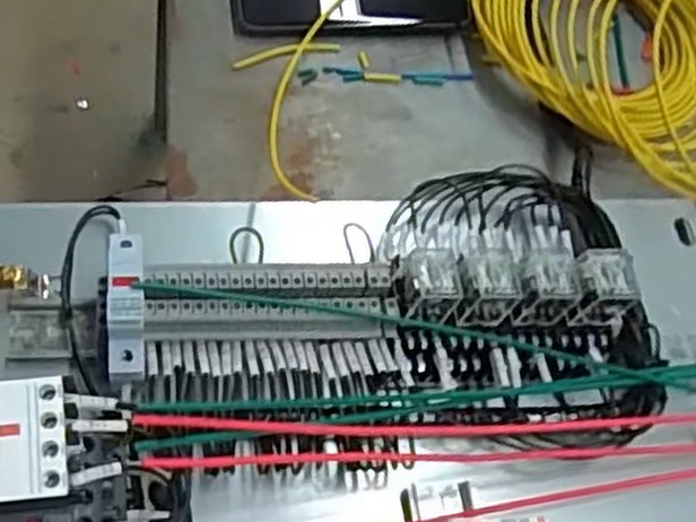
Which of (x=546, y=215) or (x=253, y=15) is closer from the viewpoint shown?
(x=546, y=215)

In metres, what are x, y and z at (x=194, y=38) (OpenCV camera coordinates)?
(-0.107, -0.154, 0.565)

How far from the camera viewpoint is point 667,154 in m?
0.598

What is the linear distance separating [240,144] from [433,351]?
18.1 cm

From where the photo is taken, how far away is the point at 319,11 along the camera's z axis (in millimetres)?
579

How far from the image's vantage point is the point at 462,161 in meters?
0.559

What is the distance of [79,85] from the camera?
48.50 inches

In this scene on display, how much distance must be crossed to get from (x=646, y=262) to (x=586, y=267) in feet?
0.338

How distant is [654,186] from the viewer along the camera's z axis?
1.912ft

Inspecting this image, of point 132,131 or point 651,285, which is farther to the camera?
point 132,131

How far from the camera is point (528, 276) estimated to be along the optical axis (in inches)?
17.09

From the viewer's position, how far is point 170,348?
0.405 meters

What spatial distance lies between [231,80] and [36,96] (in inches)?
30.07

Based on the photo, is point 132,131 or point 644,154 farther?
point 132,131

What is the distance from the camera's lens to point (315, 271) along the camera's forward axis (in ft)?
1.407

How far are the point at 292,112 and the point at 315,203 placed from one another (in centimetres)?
7.9

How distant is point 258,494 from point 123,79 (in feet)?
3.237

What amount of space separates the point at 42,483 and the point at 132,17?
1.176m

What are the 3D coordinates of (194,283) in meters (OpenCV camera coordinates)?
(-0.078, 0.011, 0.411)

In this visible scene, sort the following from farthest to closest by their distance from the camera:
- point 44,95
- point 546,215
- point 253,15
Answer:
point 44,95, point 253,15, point 546,215

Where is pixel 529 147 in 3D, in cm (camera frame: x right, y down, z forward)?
(11.2, -7.3, 57.5)

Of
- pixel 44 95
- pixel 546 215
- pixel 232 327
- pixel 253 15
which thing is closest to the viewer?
pixel 232 327

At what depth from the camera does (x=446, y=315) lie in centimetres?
43.5
